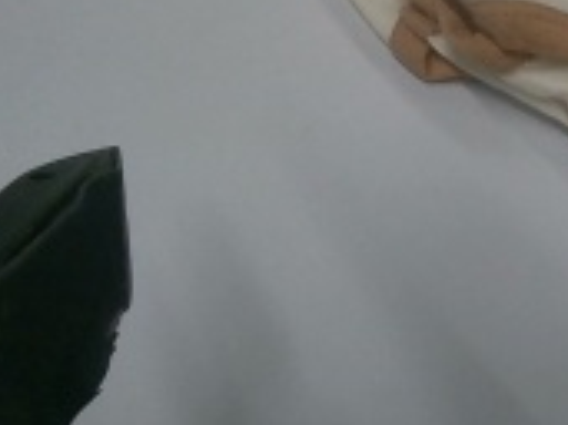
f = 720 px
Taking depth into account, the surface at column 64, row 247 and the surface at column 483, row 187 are 11 centimetres apart.
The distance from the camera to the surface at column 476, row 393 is 13 centimetres.
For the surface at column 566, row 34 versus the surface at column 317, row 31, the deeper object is the surface at column 317, row 31.
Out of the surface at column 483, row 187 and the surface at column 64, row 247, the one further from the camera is the surface at column 483, row 187.
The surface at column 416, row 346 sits 14 centimetres from the camera.
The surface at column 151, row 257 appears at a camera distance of 16 centimetres.
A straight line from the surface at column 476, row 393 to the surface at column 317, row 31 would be 11 centimetres long.
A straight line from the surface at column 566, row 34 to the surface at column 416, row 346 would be 8 centimetres long.
